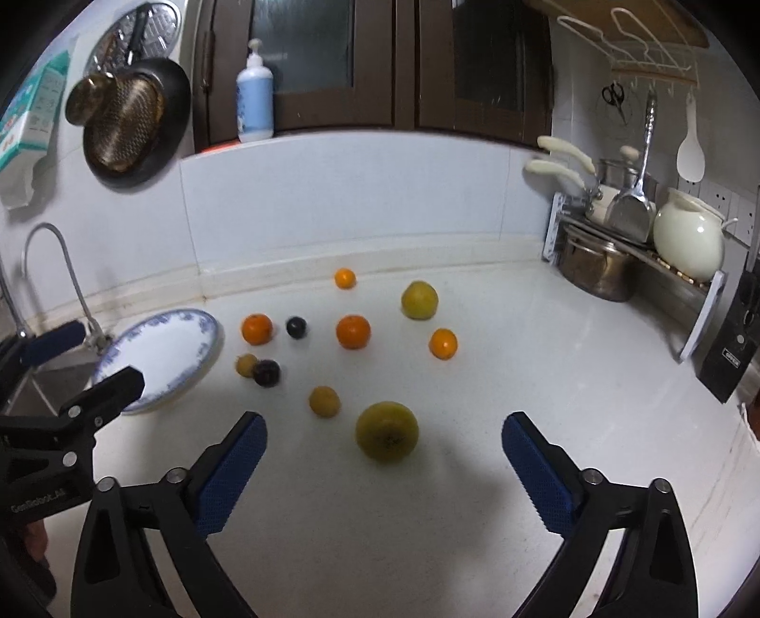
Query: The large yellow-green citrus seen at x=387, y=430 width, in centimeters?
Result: About 4.7 cm, judging by the image.
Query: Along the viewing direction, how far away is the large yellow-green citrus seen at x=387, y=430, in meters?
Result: Approximately 0.202 m.
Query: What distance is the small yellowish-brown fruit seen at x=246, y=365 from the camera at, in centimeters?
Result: 28.6 cm, roughly.
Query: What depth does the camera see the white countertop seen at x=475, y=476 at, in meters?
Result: Somewhere near 0.204 m.
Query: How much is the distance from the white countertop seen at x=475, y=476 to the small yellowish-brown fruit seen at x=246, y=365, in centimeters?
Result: It comes to 24.7 cm.
